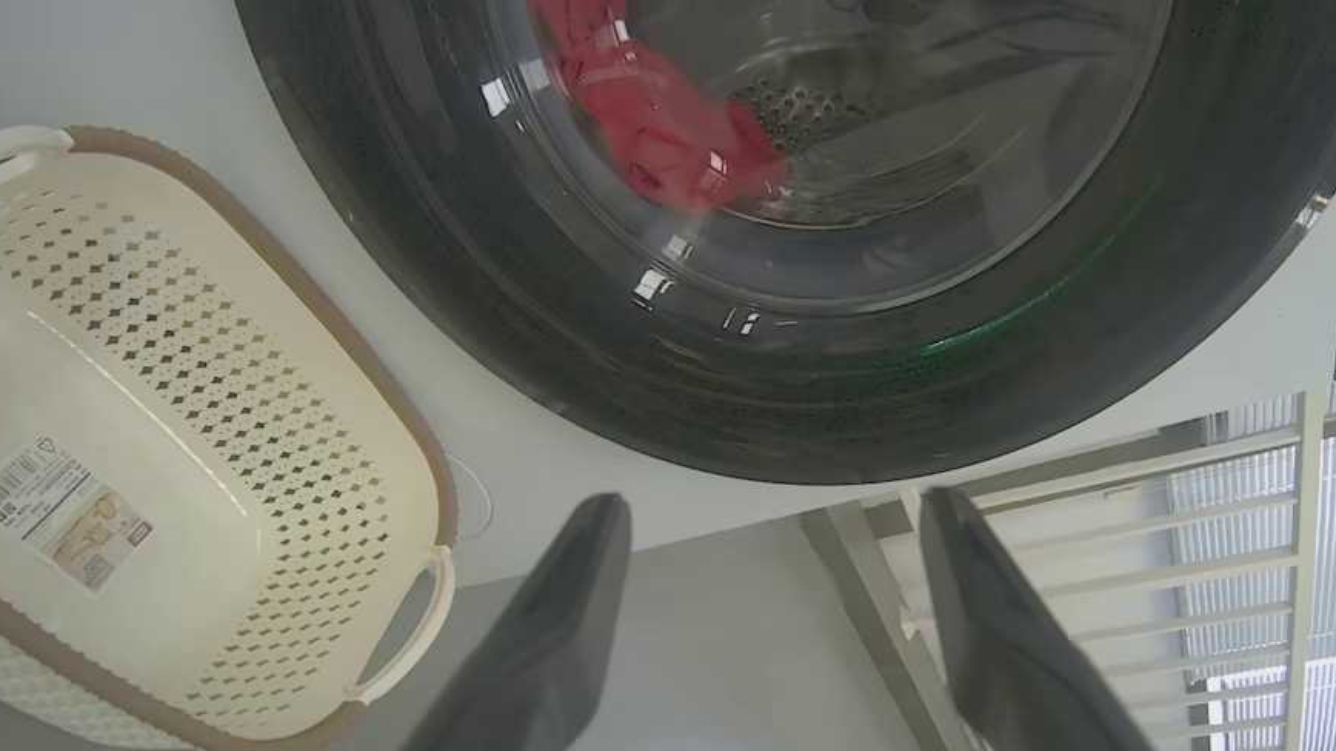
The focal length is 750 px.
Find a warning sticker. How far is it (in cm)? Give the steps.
Location: (43, 496)
Edge pixels: (3, 465), (122, 562)
Span in the image = √((122 − 3)² + (562 − 465)²) = 154 px
True span ≈ 7.8 cm
Distance = focal length × true span ÷ span in the image = 750 × 7.8 ÷ 154 = 38.0 cm
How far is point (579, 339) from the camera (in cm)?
40.2
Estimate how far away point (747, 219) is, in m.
0.445
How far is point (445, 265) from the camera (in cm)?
37.8
